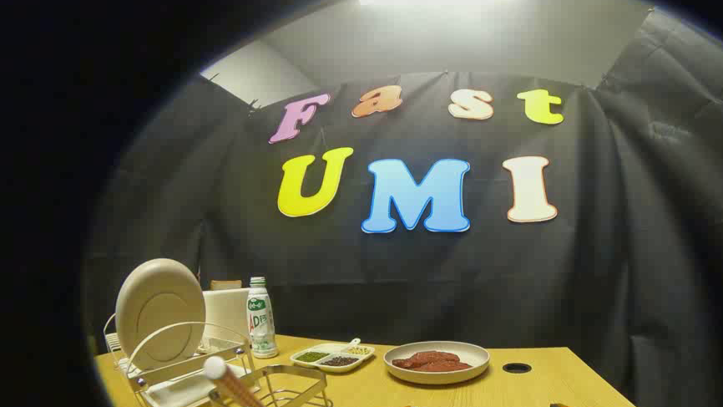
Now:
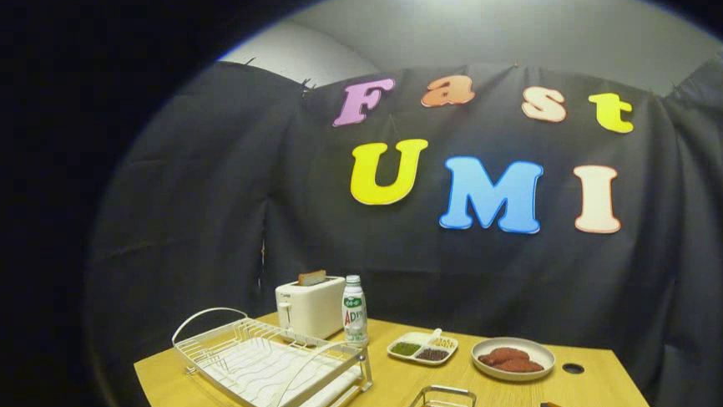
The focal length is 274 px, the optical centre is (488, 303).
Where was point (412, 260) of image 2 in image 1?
[335, 270]
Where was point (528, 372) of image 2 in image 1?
[449, 372]
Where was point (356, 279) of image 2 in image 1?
[260, 280]
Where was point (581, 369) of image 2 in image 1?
[527, 368]
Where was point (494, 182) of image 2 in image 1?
[418, 182]
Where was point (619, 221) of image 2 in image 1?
[555, 207]
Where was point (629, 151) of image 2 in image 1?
[559, 139]
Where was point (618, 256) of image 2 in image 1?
[559, 244]
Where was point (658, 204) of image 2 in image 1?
[596, 187]
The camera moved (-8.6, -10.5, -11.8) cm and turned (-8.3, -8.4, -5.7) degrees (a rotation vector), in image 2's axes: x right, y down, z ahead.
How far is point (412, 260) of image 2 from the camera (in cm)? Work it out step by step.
Match in image 1: (335, 270)
Lens distortion: too large to triangulate
Depth ≈ 92.4 cm
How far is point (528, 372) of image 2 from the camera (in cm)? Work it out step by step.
Match in image 1: (449, 372)
Lens distortion: too large to triangulate
Depth ≈ 58.1 cm
